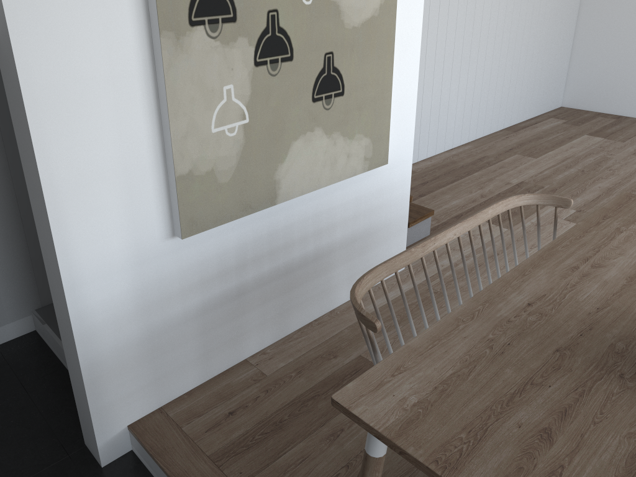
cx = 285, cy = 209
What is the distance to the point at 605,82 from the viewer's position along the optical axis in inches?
272

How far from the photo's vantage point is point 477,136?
6092 mm

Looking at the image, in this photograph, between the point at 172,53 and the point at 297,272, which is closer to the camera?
the point at 172,53

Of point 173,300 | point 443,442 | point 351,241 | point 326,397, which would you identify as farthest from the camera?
point 351,241

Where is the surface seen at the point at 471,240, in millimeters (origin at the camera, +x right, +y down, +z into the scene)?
(776, 132, 2297)

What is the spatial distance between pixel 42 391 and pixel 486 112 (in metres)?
5.17

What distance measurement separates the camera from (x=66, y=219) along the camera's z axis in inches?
75.1

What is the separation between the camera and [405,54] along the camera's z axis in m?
2.90

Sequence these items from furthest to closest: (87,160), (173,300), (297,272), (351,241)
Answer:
(351,241), (297,272), (173,300), (87,160)

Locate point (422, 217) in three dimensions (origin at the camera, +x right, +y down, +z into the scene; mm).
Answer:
(939, 55, 3797)

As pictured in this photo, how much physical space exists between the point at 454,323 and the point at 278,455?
96 centimetres

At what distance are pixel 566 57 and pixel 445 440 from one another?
278 inches

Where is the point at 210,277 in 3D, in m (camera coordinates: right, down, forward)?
(-0.34, 0.30, 2.43)

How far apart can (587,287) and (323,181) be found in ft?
4.02

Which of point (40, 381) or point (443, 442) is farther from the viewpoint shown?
point (40, 381)

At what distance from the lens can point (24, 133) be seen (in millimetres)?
1793

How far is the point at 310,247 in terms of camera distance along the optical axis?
2.83 metres

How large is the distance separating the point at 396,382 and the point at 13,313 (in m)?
2.48

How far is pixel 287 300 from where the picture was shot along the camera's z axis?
112 inches

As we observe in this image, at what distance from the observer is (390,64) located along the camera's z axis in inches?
108

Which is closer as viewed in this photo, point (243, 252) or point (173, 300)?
point (173, 300)

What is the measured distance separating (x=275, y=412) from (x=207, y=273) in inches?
26.6

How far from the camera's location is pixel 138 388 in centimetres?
234
